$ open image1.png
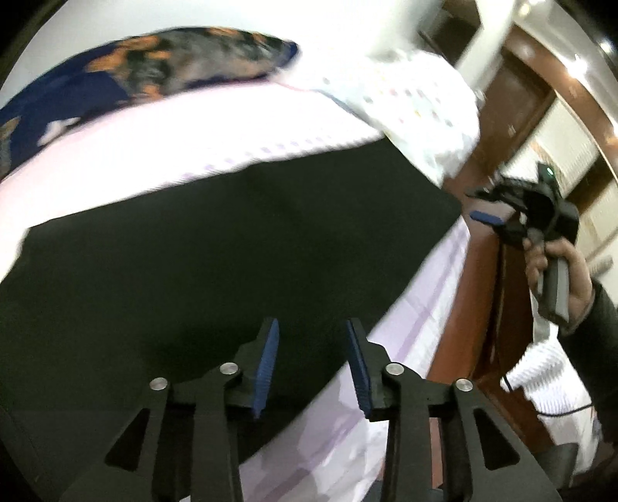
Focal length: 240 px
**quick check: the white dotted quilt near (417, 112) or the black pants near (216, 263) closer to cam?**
The black pants

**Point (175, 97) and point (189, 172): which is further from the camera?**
Point (175, 97)

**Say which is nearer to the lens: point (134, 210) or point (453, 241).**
Point (134, 210)

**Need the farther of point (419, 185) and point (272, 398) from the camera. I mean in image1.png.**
Point (419, 185)

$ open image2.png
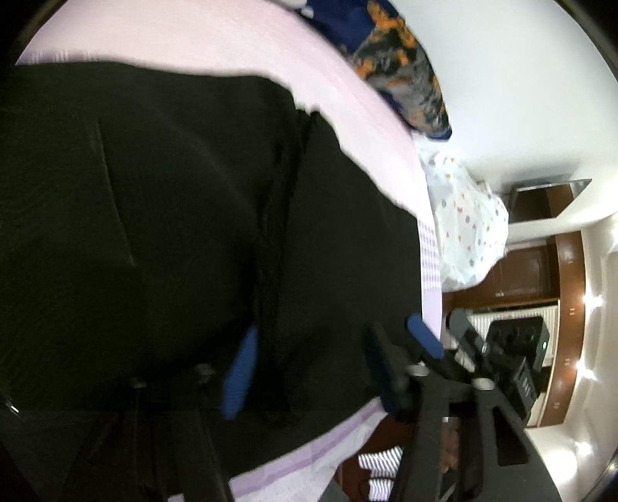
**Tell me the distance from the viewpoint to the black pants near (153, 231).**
About 3.1 inches

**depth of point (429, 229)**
About 19.0 inches

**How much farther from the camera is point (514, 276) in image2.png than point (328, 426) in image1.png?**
93.8 inches

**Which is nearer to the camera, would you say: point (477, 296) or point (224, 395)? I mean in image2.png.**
Point (224, 395)

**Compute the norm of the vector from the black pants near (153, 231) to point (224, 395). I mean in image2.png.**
About 2.6 inches

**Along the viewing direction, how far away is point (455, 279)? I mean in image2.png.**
About 32.2 inches

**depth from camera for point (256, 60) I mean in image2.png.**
About 5.8 inches

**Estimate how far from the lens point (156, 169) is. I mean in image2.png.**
About 3.0 inches

